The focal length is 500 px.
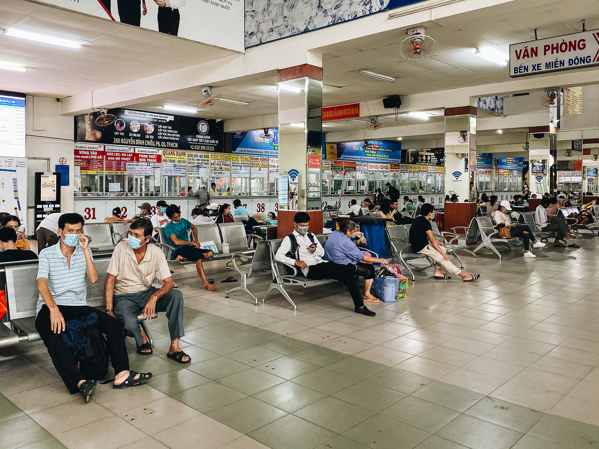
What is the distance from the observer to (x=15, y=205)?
442 inches

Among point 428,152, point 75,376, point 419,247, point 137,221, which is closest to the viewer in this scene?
point 75,376

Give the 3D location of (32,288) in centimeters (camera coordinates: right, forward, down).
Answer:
(-223, 408, 54)

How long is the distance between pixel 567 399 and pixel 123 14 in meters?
6.56

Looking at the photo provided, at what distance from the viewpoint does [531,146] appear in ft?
53.5

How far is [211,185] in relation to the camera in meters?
17.1

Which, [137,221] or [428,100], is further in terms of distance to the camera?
[428,100]

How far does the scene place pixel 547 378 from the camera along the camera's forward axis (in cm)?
388

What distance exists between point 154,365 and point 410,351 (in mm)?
2239

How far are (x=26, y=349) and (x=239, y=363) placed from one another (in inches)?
78.9

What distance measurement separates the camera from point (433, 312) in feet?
19.5

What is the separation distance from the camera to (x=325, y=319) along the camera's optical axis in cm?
563

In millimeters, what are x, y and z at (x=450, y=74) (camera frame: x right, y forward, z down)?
(3100, 10335, -3101)

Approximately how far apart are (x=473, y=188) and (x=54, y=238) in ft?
30.9

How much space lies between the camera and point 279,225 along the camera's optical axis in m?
8.10

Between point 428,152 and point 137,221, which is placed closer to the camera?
point 137,221

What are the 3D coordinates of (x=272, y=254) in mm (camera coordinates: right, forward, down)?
(-351, 6336, 382)

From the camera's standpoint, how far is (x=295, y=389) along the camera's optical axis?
3628mm

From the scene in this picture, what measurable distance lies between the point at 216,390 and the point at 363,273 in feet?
10.4

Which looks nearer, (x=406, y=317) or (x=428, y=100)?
(x=406, y=317)

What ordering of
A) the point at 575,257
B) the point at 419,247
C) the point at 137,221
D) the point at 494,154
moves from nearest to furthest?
1. the point at 137,221
2. the point at 419,247
3. the point at 575,257
4. the point at 494,154

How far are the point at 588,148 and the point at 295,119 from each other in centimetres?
2063

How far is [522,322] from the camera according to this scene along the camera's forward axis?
5.50m
